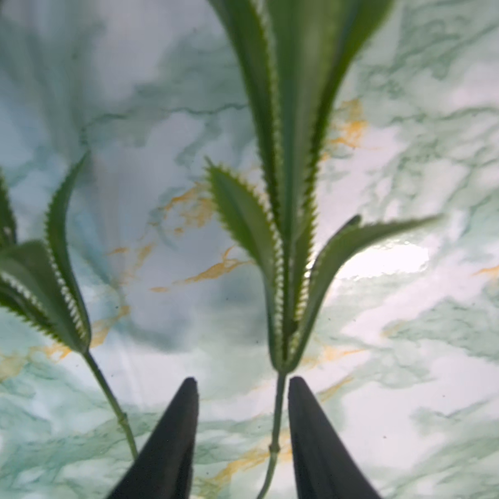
Question: Before grasping the thin stem @ x=276, y=415, does the gripper need to go left?
a. No b. Yes
Answer: a. No

Question: By how much should the gripper move forward to bring its tips level with the thin stem @ x=276, y=415?
Answer: 1.5 centimetres

